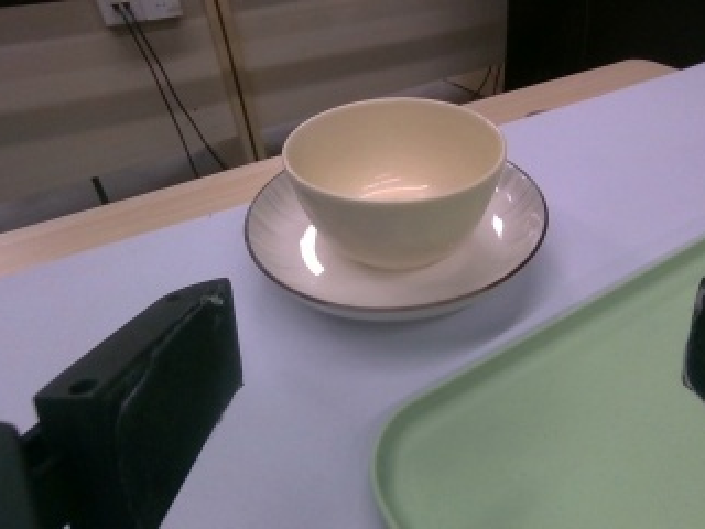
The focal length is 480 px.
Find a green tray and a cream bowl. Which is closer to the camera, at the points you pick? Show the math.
Green tray: at (565, 437), depth ≈ 20.3 cm
Cream bowl: at (393, 159), depth ≈ 31.9 cm
Comparison: 20.3 < 31.9
Closer to the camera: green tray
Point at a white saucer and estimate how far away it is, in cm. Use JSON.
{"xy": [355, 292], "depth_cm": 26.9}
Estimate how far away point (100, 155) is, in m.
1.225
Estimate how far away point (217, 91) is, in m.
1.310
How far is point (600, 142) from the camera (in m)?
0.413
